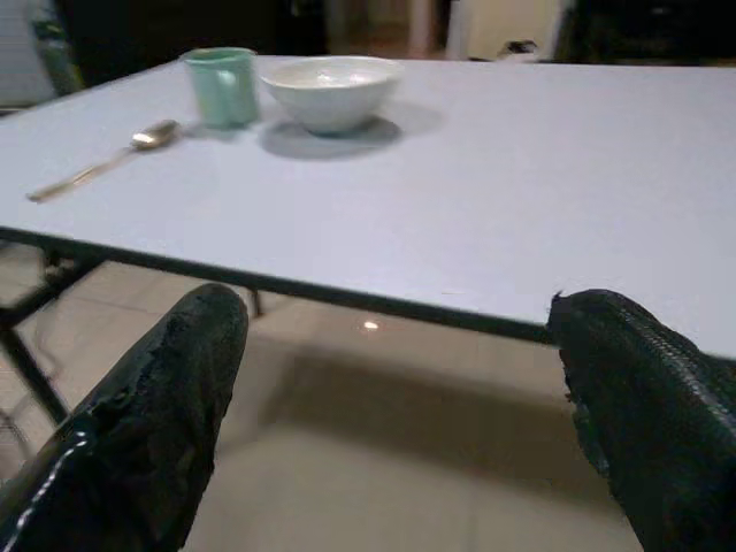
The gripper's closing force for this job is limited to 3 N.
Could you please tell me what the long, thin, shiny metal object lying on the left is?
A spoon
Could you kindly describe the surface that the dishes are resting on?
A white tabletop with a dark edge
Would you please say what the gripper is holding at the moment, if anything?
Nothing
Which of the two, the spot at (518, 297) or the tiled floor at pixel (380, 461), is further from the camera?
Of the spot at (518, 297) and the tiled floor at pixel (380, 461), the more remote from the camera is the tiled floor at pixel (380, 461).
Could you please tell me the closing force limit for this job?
The closing force limit for this job is 3 N.
